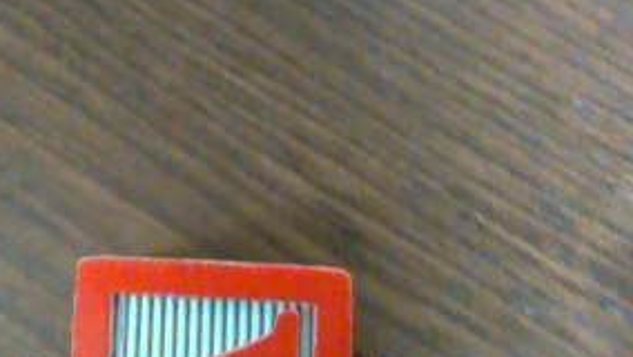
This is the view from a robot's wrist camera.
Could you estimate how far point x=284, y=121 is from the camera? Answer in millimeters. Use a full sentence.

Point x=284, y=121 has a depth from the camera of 113 mm.

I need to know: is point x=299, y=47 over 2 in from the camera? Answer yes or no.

Yes

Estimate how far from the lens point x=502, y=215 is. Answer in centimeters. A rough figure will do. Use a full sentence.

From the lens, point x=502, y=215 is about 12 cm away.

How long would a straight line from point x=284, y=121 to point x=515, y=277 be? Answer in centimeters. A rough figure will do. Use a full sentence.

In the real scene, point x=284, y=121 and point x=515, y=277 are separated by 4 cm, point to point.

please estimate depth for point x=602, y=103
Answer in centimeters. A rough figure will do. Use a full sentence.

Point x=602, y=103 sits 12 cm from the camera.

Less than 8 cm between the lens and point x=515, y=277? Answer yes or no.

No

